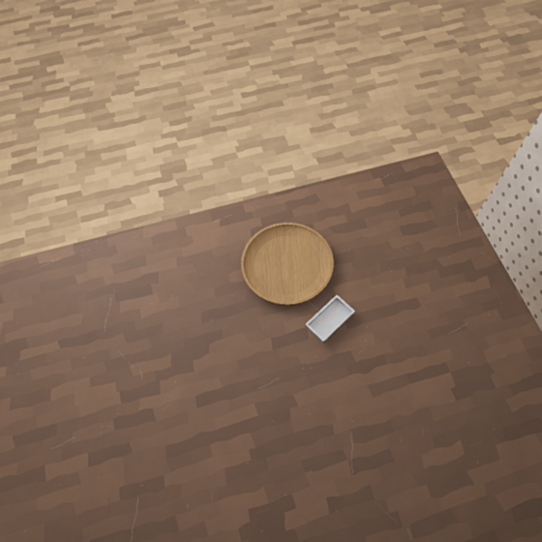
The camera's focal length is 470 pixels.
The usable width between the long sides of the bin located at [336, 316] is 3.3 cm.
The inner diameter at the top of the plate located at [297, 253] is 14.4 cm.
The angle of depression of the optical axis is 63°.
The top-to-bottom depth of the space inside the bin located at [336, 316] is 1.0 cm.
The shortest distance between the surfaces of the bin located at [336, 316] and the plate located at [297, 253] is 2.2 cm.
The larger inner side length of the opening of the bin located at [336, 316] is 6.5 cm.
